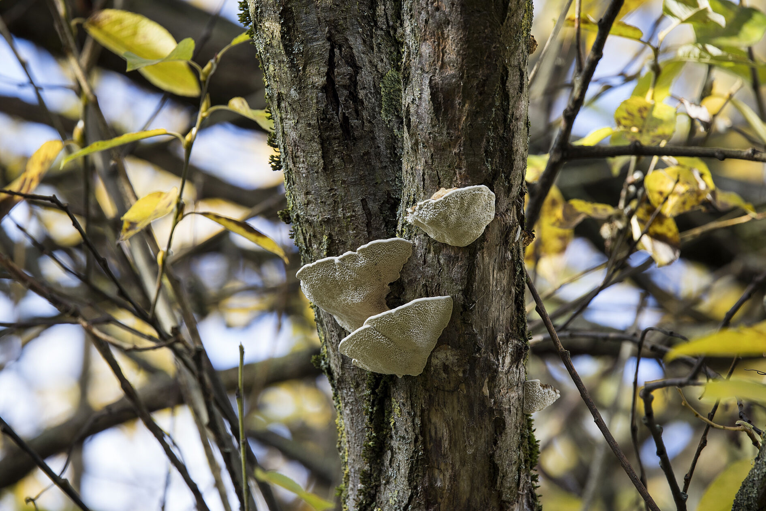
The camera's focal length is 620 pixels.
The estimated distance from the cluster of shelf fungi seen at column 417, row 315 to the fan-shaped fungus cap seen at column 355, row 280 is 37 millimeters.
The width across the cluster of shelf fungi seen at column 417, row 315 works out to 105 millimeters.
